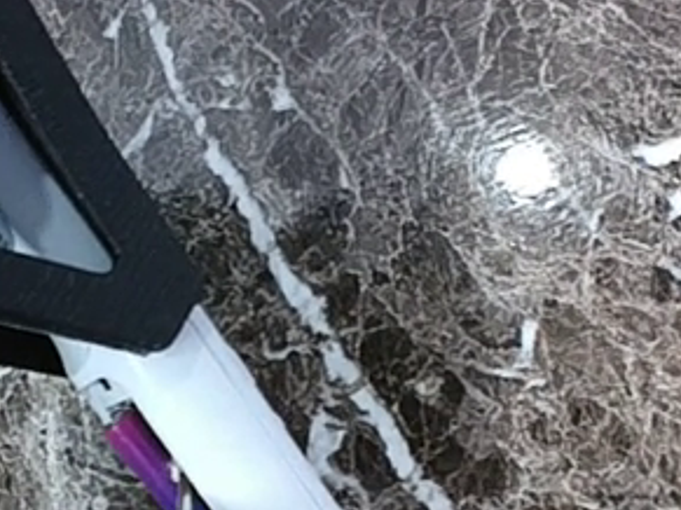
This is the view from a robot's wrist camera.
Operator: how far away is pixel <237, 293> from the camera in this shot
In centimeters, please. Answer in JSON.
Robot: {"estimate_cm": 20.8}
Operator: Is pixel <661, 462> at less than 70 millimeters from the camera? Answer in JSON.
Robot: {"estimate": false}
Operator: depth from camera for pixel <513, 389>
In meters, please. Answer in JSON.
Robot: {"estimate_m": 0.180}
